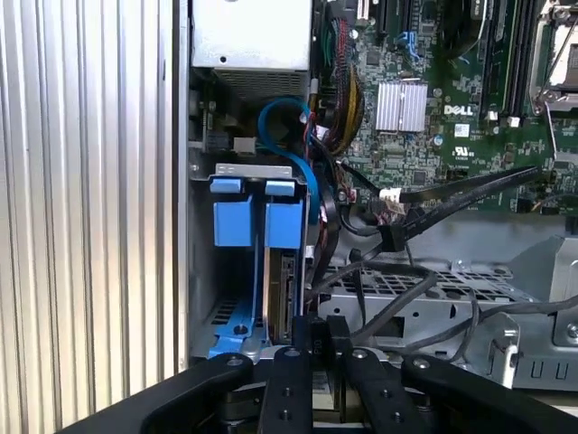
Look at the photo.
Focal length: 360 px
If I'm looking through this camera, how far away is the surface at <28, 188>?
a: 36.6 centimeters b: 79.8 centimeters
a: 36.6 centimeters
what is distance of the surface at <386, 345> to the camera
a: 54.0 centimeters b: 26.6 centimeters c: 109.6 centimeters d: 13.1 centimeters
b: 26.6 centimeters
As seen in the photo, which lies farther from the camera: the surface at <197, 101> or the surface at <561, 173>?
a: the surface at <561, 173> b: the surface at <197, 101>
a: the surface at <561, 173>
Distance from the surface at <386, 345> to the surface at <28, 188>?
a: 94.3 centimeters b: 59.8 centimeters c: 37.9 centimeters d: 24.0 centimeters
c: 37.9 centimeters
